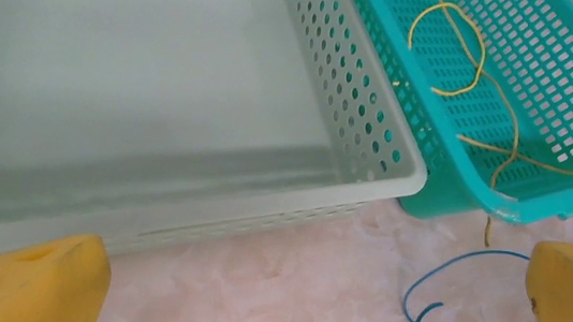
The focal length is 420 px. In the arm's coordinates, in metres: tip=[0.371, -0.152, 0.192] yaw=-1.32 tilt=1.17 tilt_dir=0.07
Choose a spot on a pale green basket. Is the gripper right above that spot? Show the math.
Pale green basket: at (386, 184)
Where the gripper would land: below the picture
Error right in the picture ~ 0.079 m
Error up in the picture ~ 0.080 m
Picture right, in the arm's axes = (cos(yaw), sin(yaw)) = (cos(-1.32), sin(-1.32)) = (0.248, -0.969)
Picture up, in the arm's axes = (-sin(yaw), cos(yaw)) = (0.969, 0.248)
Move = error right * picture right + error up * picture up = 0.079 * (0.248, -0.969) + 0.080 * (0.969, 0.248) = (0.097, -0.057) m
Goal = tip + move = (0.371, -0.152) + (0.097, -0.057) = (0.468, -0.209) m
Distance to move = sqrt(0.097**2 + (-0.057)**2) = 0.113 m
Lined up (within 0.02 m)? 0.113 >= 0.02, so no
